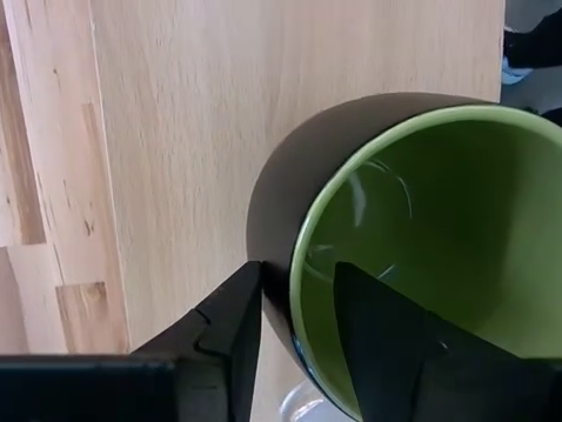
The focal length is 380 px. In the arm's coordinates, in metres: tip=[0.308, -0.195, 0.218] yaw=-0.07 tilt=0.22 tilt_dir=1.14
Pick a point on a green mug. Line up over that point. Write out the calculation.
Green mug: pixel (455, 246)
Going straight down, the gripper lands at: (304, 281)
Error right in the image ≈ 0.062 m
Error up in the image ≈ 0.002 m
Image right, in the arm's axes = (cos(yaw), sin(yaw)) = (cos(-0.07), sin(-0.07)) = (0.998, -0.070)
Image up, in the arm's axes = (-sin(yaw), cos(yaw)) = (0.070, 0.998)
Move = error right * image right + error up * image up = 0.062 * (0.998, -0.070) + 0.002 * (0.070, 0.998) = (0.062, -0.002) m
New position = tip + move = (0.308, -0.195) + (0.062, -0.002) = (0.370, -0.197) m
Length of the move = sqrt(0.062^2 + (-0.002)^2) = 0.062 m
Lined up to begin with (within 0.02 m)? 0.062 >= 0.02, so no
